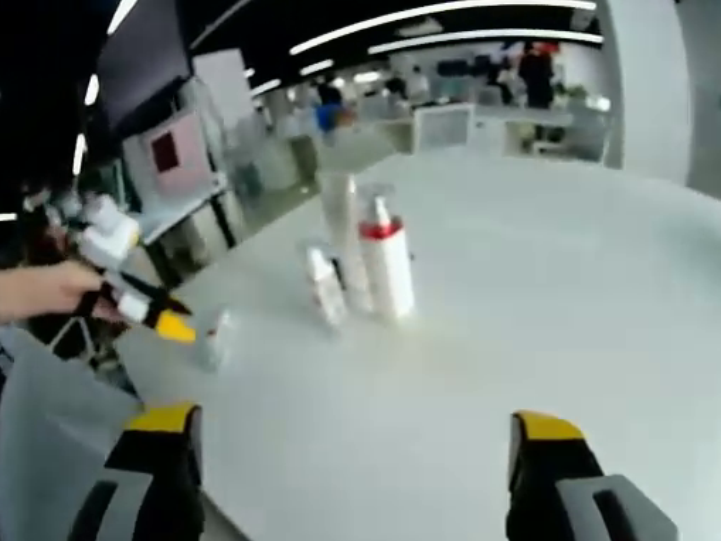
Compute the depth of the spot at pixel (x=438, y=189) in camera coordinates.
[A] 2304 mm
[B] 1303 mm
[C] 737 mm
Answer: [C]
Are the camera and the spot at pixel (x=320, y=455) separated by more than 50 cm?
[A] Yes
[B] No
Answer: [B]
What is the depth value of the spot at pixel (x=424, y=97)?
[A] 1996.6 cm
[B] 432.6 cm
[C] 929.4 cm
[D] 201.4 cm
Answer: [B]
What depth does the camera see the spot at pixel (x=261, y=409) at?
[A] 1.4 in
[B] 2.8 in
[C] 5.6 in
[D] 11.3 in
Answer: [D]
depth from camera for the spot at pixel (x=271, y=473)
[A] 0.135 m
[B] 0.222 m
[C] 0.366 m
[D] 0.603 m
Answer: [B]
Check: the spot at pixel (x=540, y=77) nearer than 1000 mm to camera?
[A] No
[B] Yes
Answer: [A]
